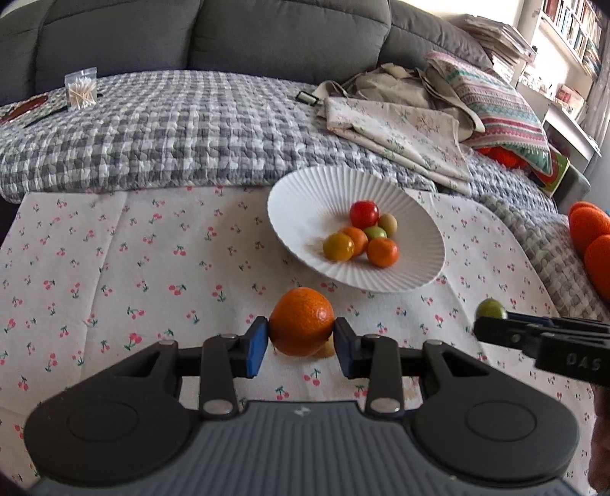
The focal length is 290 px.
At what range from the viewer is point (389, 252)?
0.292 meters

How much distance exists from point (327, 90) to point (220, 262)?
1.952 feet

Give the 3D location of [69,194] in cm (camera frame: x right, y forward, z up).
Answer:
(-32.5, 29.4, 8.6)

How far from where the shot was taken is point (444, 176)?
46.5 centimetres

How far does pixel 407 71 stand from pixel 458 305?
74.8 centimetres

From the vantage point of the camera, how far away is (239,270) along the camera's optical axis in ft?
0.918

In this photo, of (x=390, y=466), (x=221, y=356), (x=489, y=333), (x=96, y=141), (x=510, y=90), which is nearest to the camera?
(x=390, y=466)

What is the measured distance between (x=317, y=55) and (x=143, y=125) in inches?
23.07

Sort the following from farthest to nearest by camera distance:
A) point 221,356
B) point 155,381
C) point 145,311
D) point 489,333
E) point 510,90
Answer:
point 510,90 > point 145,311 > point 489,333 > point 221,356 > point 155,381

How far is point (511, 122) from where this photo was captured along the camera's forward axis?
51.8 cm

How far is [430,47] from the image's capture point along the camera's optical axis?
0.730 m

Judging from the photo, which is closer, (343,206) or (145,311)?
(145,311)

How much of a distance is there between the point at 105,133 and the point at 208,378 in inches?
16.00

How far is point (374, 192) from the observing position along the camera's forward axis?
384 mm

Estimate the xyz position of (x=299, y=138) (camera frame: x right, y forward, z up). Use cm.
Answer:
(-0.2, 40.6, 17.8)

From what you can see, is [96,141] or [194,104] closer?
[96,141]

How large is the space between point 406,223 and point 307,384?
24.4cm

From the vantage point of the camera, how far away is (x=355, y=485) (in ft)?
0.124

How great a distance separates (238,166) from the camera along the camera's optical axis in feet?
1.189

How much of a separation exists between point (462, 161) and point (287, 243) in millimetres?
444

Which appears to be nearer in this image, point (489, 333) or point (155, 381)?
point (155, 381)

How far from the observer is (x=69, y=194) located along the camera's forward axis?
0.966ft

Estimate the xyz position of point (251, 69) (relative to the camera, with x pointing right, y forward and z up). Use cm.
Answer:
(-14.2, 67.6, 53.1)
